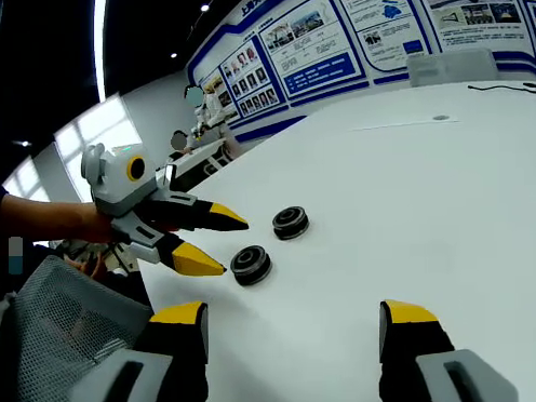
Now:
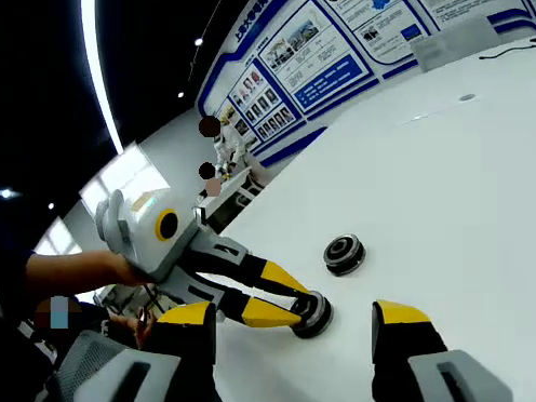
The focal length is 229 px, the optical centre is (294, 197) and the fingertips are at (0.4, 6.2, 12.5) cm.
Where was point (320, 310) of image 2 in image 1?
[261, 261]
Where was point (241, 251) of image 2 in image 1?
[193, 198]
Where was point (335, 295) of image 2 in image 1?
[276, 254]
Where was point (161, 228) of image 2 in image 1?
[131, 168]
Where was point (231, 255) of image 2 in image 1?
[184, 200]
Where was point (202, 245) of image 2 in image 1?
[160, 196]
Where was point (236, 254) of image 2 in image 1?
[188, 200]
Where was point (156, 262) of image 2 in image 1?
[122, 195]
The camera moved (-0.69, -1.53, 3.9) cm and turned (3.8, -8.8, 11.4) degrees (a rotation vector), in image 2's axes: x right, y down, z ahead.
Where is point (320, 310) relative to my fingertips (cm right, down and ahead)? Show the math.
In image 1: (261, 261)
Lens distortion: too large to triangulate
Depth ≈ 17.3 cm
Right of the camera ≈ 2.2 cm
Down from the camera ≈ 9.4 cm
From the fingertips = (right, down, depth) − fingertips = (2.2, 9.4, 17.3) − (0.4, 6.2, 12.5) = (1.8, 3.2, 4.8) cm
Between the fingers? no
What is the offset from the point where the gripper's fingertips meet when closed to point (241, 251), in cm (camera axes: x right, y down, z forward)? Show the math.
In image 1: (193, 198)
Lens distortion: small
Without the rotation = (193, 198) rotated by (-3.8, 8.8, -11.4) degrees = (236, 228)
Parallax in y = 228 − 251 = -23 px
Pixels from centre = 228 − 197 = 31 px
Depth = (focal length × move down − pixels from centre × move ahead) / parallax = (229 × (-1.53) − 31 × 3.9) / (-23) = (-350.37 − 120.9) / (-23) = -471.27 / (-23) = 20.5 cm
Right of the camera ≈ -4.9 cm
Down from the camera ≈ 5.0 cm
From the fingertips = (right, down, depth) − fingertips = (-4.9, 5.0, 20.5) − (0.4, 6.2, 12.5) = (-5.3, -1.2, 8.0) cm
Between the fingers? no
